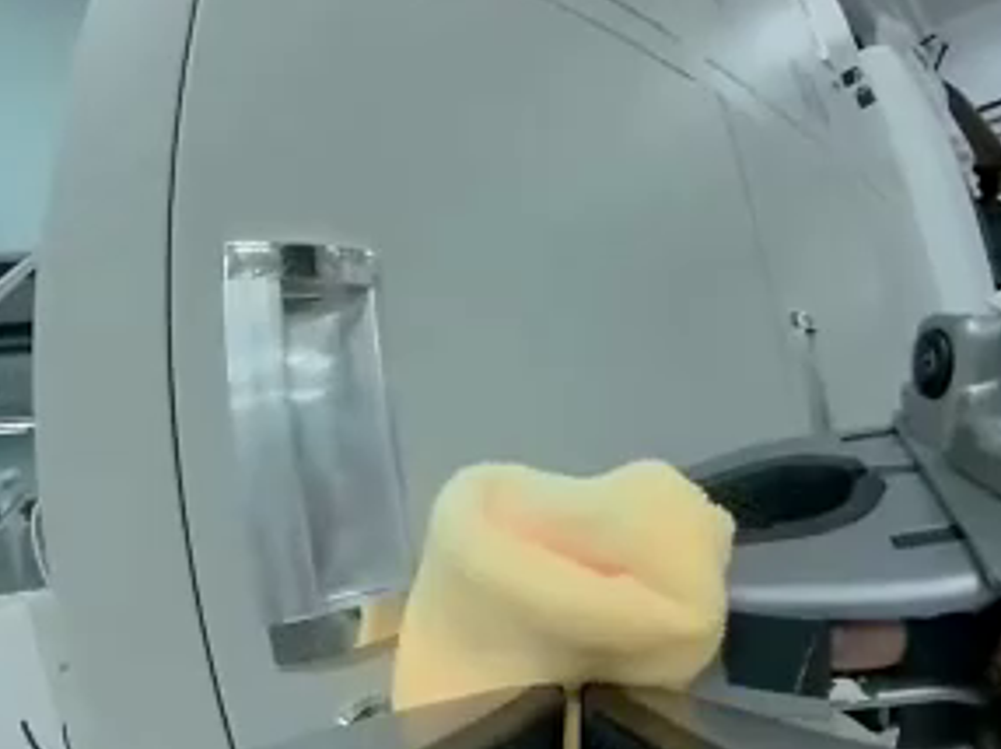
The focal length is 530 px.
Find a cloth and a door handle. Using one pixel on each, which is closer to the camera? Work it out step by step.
Cloth: pixel (561, 579), depth ≈ 8.0 cm
Door handle: pixel (316, 446), depth ≈ 12.9 cm
Comparison: 8.0 < 12.9
Closer to the camera: cloth
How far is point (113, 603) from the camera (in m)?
0.09
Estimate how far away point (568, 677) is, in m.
0.10
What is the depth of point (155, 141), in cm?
10.6
